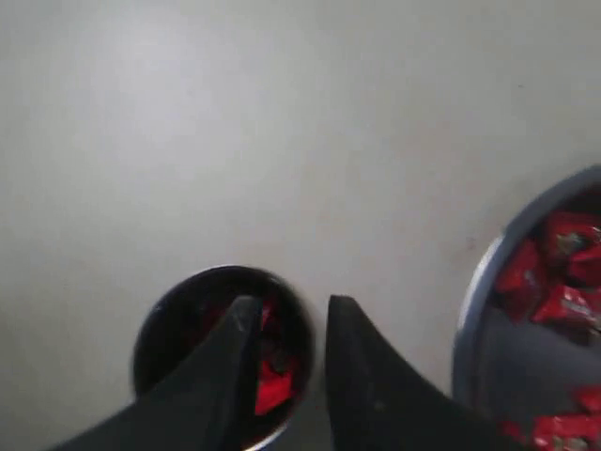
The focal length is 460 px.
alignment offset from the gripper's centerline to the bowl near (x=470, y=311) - 0.08 meters to the right, 0.04 meters down
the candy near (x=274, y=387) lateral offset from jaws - 0.01 meters to the left
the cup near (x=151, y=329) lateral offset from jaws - 0.05 meters to the left
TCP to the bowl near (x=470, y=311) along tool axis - 0.08 meters
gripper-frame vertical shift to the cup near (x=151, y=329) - 0.03 meters down
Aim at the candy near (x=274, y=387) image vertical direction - Down
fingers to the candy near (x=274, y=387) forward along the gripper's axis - 0.05 meters
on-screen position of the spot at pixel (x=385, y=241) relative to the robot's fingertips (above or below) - Above
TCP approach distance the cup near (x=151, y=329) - 0.04 meters
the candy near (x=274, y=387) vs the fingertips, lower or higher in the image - Lower
